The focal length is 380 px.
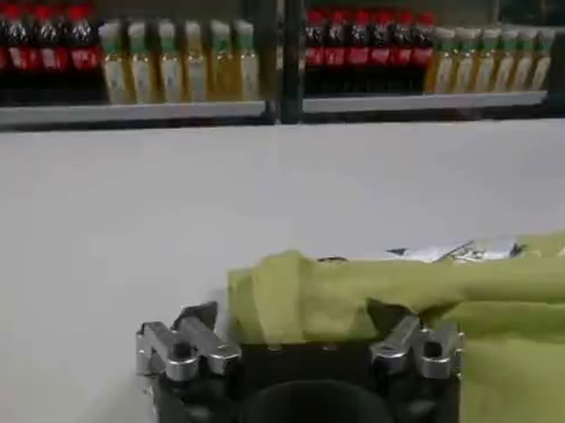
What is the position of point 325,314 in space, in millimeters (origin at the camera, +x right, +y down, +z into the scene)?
(25, 60, 221)

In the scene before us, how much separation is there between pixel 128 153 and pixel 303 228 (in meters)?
0.286

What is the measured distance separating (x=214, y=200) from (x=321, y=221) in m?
0.112

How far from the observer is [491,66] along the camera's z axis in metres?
1.251

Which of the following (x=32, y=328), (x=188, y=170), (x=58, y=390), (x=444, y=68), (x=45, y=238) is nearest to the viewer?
(x=58, y=390)

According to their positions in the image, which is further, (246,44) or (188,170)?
(246,44)

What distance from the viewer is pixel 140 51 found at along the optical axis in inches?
39.46

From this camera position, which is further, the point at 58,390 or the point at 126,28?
the point at 126,28

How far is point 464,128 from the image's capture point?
2.219 ft

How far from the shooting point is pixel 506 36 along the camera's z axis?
1229mm

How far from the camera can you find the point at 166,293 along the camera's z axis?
255mm

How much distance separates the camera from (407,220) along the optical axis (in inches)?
14.35

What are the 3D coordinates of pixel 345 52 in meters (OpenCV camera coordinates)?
(0.187, -0.472, 1.135)

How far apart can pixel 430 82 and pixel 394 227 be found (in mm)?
1057

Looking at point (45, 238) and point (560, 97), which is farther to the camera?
point (560, 97)

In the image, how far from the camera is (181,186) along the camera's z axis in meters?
0.412

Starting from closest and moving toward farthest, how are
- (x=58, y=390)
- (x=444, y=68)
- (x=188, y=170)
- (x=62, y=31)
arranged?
1. (x=58, y=390)
2. (x=188, y=170)
3. (x=62, y=31)
4. (x=444, y=68)

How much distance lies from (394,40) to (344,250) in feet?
3.433

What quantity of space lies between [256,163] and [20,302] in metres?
0.301

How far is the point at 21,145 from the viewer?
1.691ft

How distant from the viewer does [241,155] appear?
503 mm

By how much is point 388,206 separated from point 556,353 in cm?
19.8

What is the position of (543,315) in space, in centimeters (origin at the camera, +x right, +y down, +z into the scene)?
(15.7, 6.3, 23.0)
